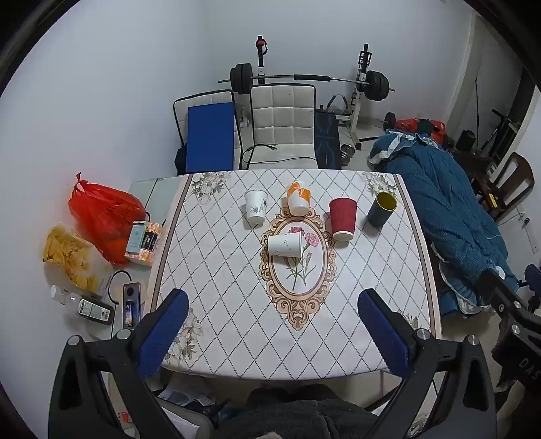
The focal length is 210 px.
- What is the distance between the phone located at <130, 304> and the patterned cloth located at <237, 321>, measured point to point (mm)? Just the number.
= 352
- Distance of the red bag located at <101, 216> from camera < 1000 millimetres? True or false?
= True
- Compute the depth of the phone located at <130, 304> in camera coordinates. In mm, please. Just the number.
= 515
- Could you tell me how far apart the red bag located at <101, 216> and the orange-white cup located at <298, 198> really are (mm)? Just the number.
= 646
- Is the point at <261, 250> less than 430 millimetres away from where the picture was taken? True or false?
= False
